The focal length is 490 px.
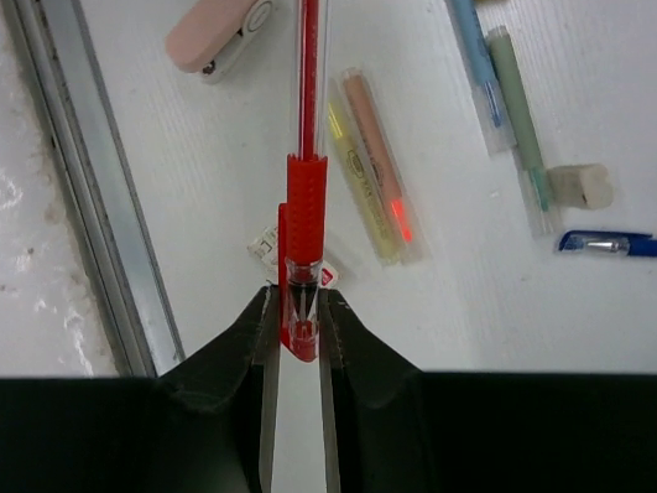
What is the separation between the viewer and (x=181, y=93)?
29.9 centimetres

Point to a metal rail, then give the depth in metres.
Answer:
[81,170], 0.316 metres

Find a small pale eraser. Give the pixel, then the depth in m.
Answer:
(582,186), 0.235 m

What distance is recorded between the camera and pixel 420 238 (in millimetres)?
296

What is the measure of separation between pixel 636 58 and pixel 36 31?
364mm

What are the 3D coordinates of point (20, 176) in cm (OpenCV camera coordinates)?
(-21.0, -4.7, 31.6)

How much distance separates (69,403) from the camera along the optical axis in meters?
0.032

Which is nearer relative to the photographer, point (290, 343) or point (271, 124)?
point (290, 343)

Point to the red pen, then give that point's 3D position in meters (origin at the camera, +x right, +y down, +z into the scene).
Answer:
(308,120), at (-0.005, -0.030, 0.115)

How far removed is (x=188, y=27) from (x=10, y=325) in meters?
0.242

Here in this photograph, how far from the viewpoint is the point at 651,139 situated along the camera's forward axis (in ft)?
0.904

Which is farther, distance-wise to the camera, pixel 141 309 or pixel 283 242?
pixel 141 309

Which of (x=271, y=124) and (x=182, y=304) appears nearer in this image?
(x=271, y=124)

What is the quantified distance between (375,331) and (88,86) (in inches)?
9.60

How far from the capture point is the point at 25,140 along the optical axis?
1.025 feet

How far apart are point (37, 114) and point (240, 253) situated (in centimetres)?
16.6

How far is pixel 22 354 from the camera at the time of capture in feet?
1.097

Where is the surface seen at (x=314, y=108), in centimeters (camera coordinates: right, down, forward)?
(-0.3, -3.2, 11.4)

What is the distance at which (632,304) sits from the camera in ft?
0.949

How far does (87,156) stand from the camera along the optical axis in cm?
31.7
